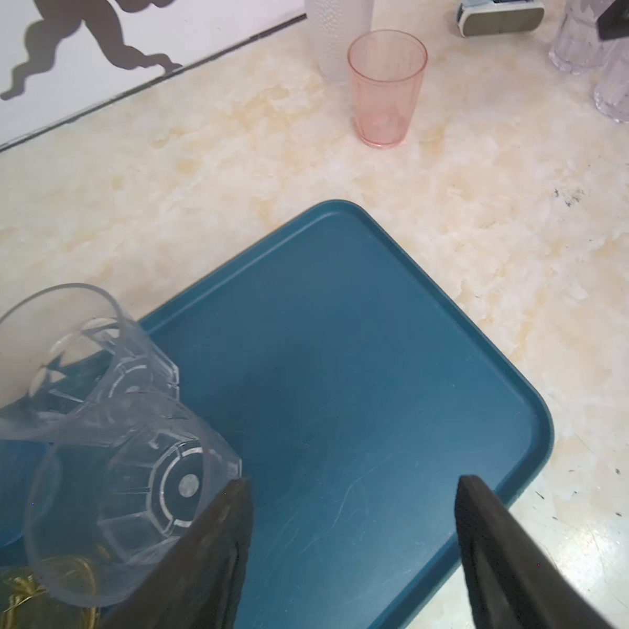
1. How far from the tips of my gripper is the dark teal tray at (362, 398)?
17.6 cm
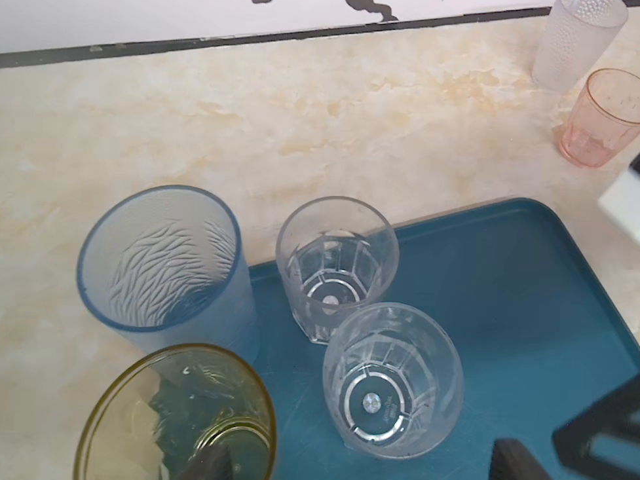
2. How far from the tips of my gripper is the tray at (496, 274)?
33.5 cm
